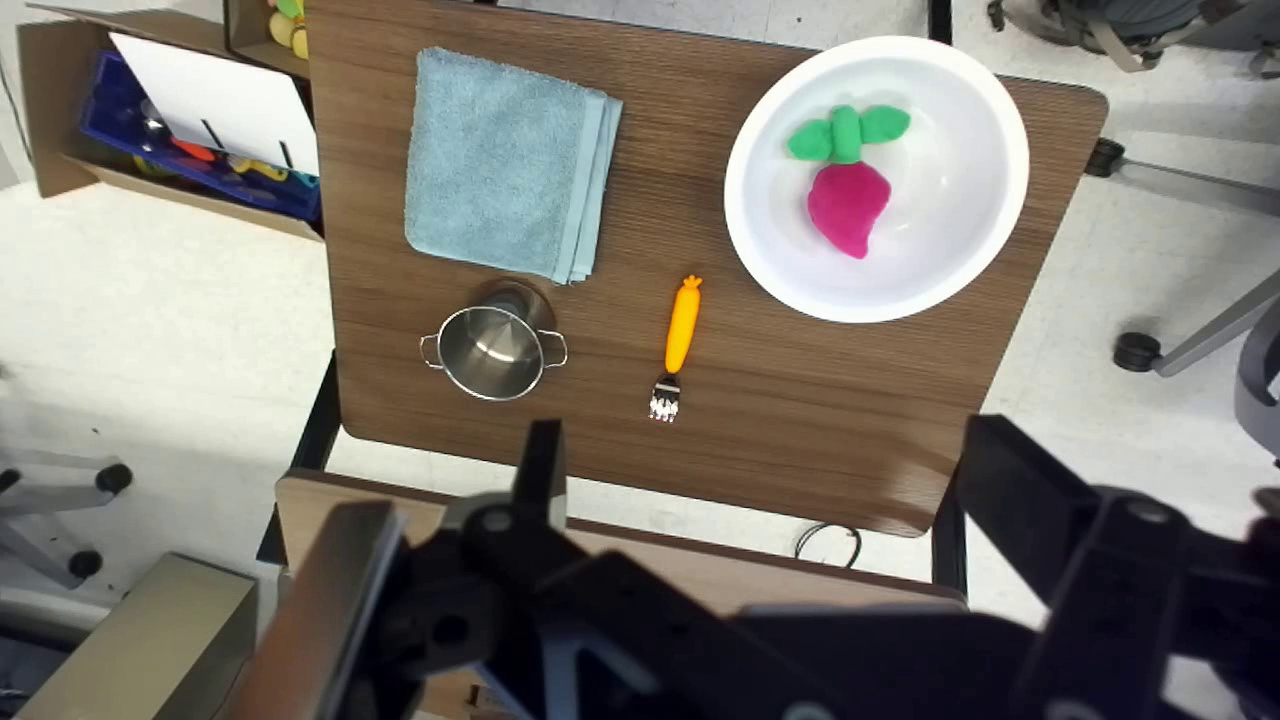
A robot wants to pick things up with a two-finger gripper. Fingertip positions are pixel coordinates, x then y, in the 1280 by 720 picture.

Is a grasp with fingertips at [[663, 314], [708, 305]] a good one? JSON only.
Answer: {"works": true}

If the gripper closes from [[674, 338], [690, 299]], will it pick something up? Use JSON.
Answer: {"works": false, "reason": "too_narrow"}

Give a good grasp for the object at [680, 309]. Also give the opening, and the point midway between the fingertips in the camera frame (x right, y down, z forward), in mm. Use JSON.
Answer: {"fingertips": [[659, 315], [705, 323]], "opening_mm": 43, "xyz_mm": [36, -40, 668]}

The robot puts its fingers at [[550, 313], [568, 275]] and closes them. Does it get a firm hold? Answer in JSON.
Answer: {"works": false, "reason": "finger_hits_object"}

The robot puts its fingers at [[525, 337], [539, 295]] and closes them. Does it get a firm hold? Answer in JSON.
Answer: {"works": true}

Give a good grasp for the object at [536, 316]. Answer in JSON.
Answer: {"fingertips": [[513, 325], [532, 289]]}

